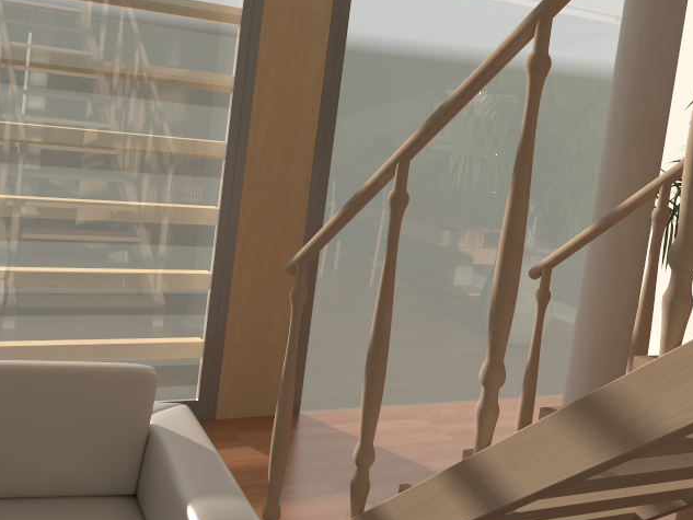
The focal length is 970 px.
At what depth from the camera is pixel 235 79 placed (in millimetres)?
4334

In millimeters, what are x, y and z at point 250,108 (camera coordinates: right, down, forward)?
(-441, -692, 4401)

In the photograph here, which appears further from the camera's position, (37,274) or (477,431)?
(37,274)

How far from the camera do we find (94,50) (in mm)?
3979

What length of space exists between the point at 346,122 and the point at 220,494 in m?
2.62

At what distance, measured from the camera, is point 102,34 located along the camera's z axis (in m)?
3.98

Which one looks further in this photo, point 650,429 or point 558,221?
point 558,221

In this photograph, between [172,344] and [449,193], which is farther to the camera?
[449,193]

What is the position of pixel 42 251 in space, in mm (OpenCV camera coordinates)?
(-1279, -37, 4044)

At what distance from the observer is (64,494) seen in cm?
270

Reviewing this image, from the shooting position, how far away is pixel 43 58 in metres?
3.87

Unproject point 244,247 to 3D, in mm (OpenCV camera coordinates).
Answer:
(-477, -57, 4537)

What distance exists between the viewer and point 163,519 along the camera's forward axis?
2476 millimetres

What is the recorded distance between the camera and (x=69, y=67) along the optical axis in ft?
12.9

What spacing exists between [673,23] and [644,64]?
0.16m

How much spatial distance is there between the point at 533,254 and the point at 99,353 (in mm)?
2517

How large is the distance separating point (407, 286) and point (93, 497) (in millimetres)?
2636

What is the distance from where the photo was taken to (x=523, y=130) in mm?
1961

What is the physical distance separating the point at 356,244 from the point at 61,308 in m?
1.49

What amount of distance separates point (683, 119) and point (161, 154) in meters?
3.36

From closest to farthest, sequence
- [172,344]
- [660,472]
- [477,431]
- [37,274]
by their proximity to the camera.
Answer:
[477,431] < [660,472] < [37,274] < [172,344]

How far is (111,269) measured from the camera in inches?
166

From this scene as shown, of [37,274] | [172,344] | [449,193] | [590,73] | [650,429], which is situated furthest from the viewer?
[590,73]
